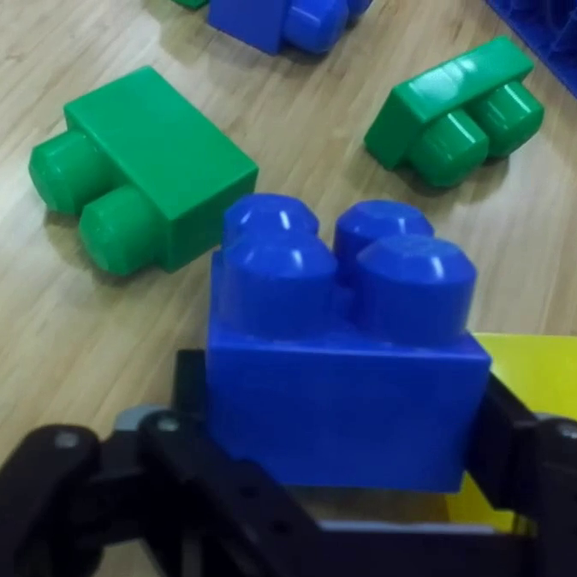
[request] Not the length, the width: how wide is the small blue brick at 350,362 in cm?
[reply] 6.0
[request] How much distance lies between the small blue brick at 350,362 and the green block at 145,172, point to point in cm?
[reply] 9.5
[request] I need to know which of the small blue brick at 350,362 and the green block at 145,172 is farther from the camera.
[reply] green block
